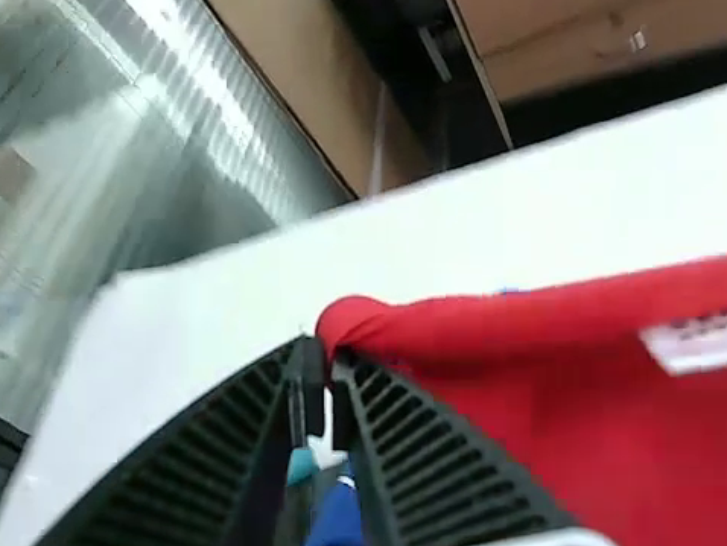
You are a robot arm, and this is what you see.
- I'd like to know the distance between point (467, 460) and point (282, 303). Answer in centimetres. Leave out the unit.
= 48.6
- Tell me the distance between point (139, 419) and point (429, 116). Answer in centimetres. Leave out the unit.
= 170.4
- Point (282, 303) — depth, in centimetres? Leave out the unit.
= 57.3
- Point (207, 292) to point (76, 537), how far, in centimetres? Leave out the unit.
= 56.2
- When you look at this picture and think about how far things are from the camera, which would you say is nearer, point (467, 460) or point (139, 419)?
= point (467, 460)
- Would point (429, 116) be more than 440 cm from the camera in this shot? (yes/no)
= No.
- How much further from the lens than point (76, 537) is point (207, 292), in centimetres? Leave out the unit.
= 55.1
- Need depth of point (450, 140) from the camera. Answer in centimetres. Leave out the unit.
= 198.0
